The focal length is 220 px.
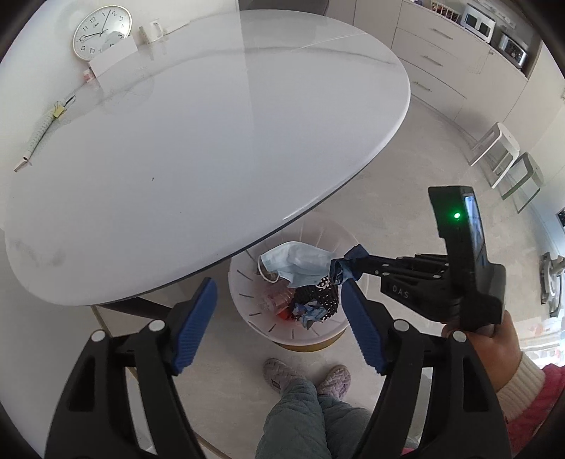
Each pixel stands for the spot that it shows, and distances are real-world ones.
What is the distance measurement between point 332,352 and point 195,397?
0.617 meters

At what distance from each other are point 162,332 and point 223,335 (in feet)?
2.717

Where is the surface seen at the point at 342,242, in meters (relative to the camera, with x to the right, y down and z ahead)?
(0.113, 0.021, 0.370)

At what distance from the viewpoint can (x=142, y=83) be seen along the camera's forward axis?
10.50 inches

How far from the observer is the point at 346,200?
100.9 cm

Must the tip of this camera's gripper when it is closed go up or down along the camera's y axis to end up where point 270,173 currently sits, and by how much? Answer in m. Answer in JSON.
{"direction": "up", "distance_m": 0.079}

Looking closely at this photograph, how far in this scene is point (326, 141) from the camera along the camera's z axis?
18.0 cm

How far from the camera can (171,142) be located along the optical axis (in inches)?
7.39

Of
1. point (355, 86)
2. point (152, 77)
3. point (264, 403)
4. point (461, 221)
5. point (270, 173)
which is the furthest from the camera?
point (264, 403)

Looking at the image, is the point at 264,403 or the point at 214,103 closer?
the point at 214,103

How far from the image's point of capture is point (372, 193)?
1.024m

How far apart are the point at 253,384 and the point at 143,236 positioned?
82.0 cm

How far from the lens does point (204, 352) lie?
0.749m

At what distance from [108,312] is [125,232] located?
3.612 feet

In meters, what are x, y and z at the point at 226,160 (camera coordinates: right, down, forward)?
(-0.044, -0.059, 0.174)

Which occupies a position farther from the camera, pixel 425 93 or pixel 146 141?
pixel 425 93

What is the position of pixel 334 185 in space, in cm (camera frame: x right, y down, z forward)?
(4.4, -3.5, 16.3)

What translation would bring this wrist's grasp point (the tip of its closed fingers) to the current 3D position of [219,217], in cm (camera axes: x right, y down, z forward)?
(-4.2, -4.4, 2.2)

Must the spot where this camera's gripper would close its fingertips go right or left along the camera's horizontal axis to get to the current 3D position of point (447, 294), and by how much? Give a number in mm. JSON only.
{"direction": "right", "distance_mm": 106}

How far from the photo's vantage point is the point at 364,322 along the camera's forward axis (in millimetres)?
80

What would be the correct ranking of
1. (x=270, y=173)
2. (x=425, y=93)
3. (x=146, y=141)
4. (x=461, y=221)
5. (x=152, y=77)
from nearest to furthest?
(x=461, y=221) → (x=270, y=173) → (x=146, y=141) → (x=152, y=77) → (x=425, y=93)

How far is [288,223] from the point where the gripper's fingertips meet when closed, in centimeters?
4.8

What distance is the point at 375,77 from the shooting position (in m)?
0.243

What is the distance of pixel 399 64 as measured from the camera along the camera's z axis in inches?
11.11

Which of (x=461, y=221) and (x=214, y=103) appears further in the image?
(x=214, y=103)

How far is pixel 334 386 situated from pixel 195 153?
82.2 cm
